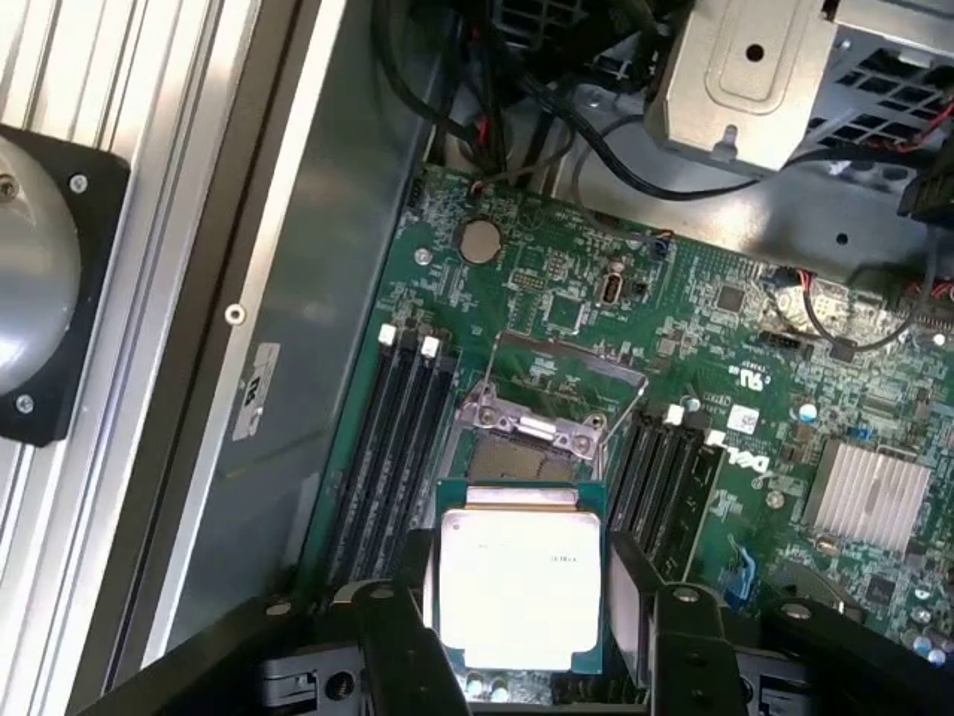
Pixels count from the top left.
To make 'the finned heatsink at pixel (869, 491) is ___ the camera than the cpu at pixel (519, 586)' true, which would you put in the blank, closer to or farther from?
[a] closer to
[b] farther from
b
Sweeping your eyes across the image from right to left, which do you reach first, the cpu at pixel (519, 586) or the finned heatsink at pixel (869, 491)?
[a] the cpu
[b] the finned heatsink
b
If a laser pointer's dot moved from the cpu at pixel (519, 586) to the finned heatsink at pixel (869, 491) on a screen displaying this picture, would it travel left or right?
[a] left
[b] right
b
